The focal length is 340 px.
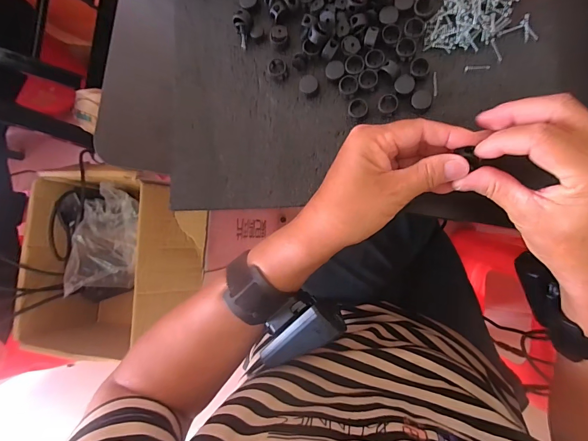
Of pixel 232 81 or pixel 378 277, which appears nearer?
pixel 232 81

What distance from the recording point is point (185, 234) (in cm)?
56.8

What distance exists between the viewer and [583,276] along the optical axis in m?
0.204

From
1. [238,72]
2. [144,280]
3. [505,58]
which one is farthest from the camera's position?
[144,280]

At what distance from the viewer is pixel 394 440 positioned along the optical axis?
0.219 m

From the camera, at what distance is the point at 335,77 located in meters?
0.294

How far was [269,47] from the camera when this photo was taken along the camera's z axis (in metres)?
0.318

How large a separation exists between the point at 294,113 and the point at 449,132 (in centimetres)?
14.0

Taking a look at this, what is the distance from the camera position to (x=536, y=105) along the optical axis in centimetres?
19.8

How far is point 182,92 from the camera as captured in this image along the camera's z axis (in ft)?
1.095

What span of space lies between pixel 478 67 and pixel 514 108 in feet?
0.281

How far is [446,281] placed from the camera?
1.538ft

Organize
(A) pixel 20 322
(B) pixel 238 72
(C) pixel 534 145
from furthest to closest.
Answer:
(A) pixel 20 322 > (B) pixel 238 72 > (C) pixel 534 145

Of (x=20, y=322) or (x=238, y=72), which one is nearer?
(x=238, y=72)

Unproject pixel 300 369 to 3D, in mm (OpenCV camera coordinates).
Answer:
(7, 126, 287)

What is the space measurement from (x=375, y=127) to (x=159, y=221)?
0.408 meters

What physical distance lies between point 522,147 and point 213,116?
0.256 metres

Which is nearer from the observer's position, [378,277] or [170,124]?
[170,124]

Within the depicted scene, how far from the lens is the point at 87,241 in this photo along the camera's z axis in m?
0.551

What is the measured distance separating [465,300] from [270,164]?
14.12 inches

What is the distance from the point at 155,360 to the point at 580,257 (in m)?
0.307

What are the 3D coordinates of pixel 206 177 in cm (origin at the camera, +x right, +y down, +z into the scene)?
(-8.0, -3.9, 31.9)

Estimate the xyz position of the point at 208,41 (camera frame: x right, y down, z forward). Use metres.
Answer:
(-0.080, -0.170, 0.331)
